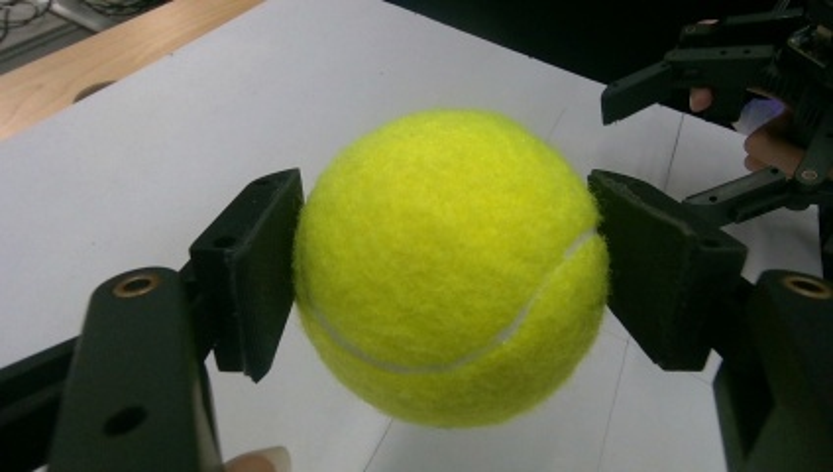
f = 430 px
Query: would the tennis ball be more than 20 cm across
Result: No.
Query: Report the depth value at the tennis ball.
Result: Close to 7.8 cm.
